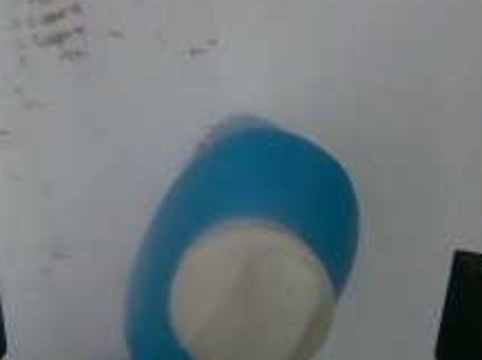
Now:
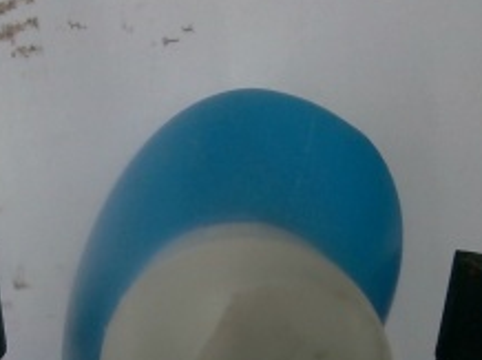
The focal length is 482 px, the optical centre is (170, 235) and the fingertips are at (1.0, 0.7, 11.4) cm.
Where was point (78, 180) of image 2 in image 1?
[112, 167]
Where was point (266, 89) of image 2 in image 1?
[275, 98]
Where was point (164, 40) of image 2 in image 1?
[192, 51]
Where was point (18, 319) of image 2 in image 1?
[55, 284]
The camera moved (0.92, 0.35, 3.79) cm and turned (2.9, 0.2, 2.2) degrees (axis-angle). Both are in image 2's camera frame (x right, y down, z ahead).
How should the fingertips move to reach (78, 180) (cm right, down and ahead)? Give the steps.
In image 1: (112, 167)
Lens distortion: small
Corrected for the turn = (112, 167) rotated by (-2.9, -0.2, -2.2) degrees = (109, 194)
Parallax in x = 109 - 78 = 31 px
Pixels from centre = 109 - 170 = -61 px
Depth = (focal length × move right - pixels from centre × move ahead) / parallax = (482 × 0.92 - (-61) × 3.79) / 31 = (443.44 - (-231.19)) / 31 = 674.63 / 31 = 21.8 cm
Right of the camera = (x - centre x) × depth / focal length = (78 - 170) × 21.8 / 482 = -4.2 cm
Down from the camera = (y - centre y) × depth / focal length = (180 - 235) × 21.8 / 482 = -2.5 cm
From the fingertips = (right, down, depth) - fingertips = (-4.2, -2.5, 21.8) - (1.0, 0.7, 11.4) = (-5.2, -3.2, 10.4) cm
Between the fingers? no
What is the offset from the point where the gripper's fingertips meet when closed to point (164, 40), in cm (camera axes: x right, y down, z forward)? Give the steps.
In image 1: (192, 51)
Lens distortion: small
Corrected for the turn = (192, 51) rotated by (-2.9, -0.2, -2.2) degrees = (183, 78)
Parallax in y = 78 - 40 = 38 px
Pixels from centre = 78 - 235 = -157 px
Depth = (focal length × move down - pixels from centre × move ahead) / parallax = (482 × 0.35 - (-157) × 3.79) / 38 = (168.7 - (-595.03)) / 38 = 763.73 / 38 = 20.1 cm
Right of the camera = (x - centre x) × depth / focal length = (164 - 170) × 20.1 / 482 = -0.3 cm
Down from the camera = (y - centre y) × depth / focal length = (40 - 235) × 20.1 / 482 = -8.1 cm
From the fingertips = (right, down, depth) - fingertips = (-0.3, -8.1, 20.1) - (1.0, 0.7, 11.4) = (-1.3, -8.8, 8.7) cm
Between the fingers? no
